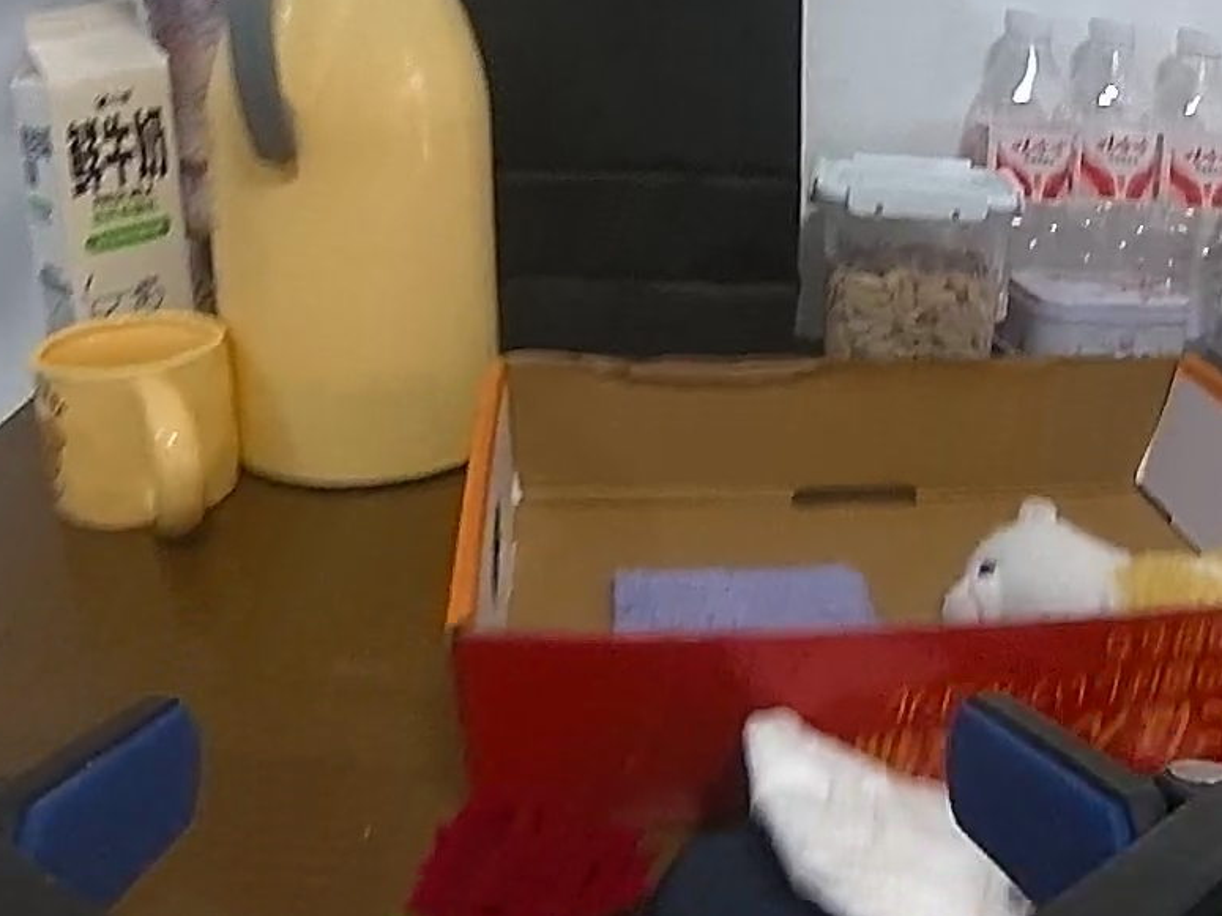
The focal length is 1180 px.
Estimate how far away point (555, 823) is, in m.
0.29
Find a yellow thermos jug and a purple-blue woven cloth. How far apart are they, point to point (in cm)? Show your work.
Yellow thermos jug: at (350, 84), depth ≈ 50.0 cm
Purple-blue woven cloth: at (771, 596), depth ≈ 44.0 cm
Gap across the image ≈ 27.6 cm
Depth gap = 50.0 - 44.0 = 6.0 cm
Distance = sqrt(gap across the image^2 + depth gap^2) = sqrt(27.6^2 + 6.0^2) = 28.2 cm
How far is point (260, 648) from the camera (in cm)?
42.4
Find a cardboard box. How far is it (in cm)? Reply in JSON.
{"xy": [596, 467], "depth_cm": 53.0}
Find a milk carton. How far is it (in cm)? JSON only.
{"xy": [96, 84], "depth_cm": 57.5}
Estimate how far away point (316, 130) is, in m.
0.50
